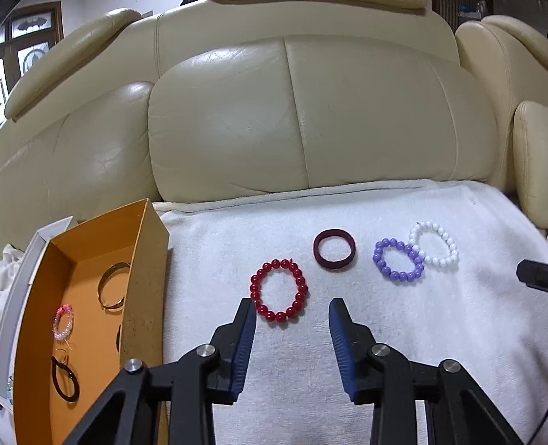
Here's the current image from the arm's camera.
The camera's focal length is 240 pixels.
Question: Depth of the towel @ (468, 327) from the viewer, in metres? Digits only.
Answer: 0.161

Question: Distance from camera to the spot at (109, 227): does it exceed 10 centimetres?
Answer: yes

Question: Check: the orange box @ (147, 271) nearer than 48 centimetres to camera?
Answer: yes

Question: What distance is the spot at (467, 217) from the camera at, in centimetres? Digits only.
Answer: 26.9

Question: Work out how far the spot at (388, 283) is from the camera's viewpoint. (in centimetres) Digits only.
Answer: 21.2

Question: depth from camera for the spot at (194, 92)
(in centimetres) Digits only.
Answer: 33.1

